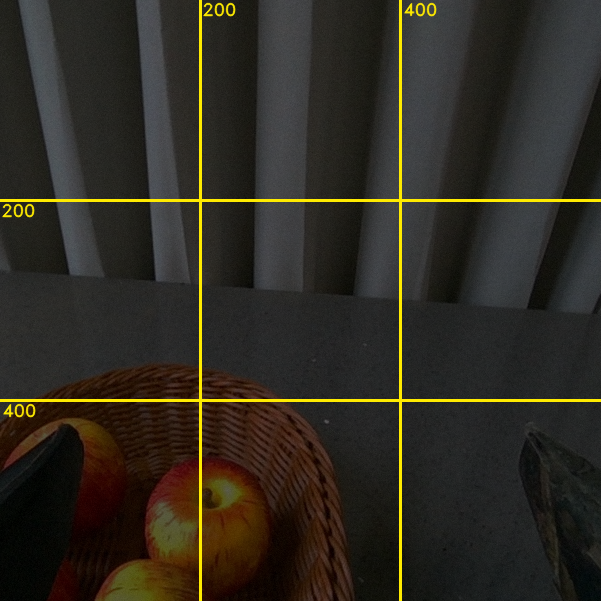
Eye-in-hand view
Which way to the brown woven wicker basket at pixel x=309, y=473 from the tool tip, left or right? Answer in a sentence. To reach the brown woven wicker basket at pixel x=309, y=473, the hand has to go right.
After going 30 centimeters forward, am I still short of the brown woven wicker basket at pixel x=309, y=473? no
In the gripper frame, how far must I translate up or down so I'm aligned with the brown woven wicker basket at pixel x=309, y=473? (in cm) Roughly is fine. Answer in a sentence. The gripper-frame vertical offset from the gripper line to the brown woven wicker basket at pixel x=309, y=473 comes out to 17 centimeters down.
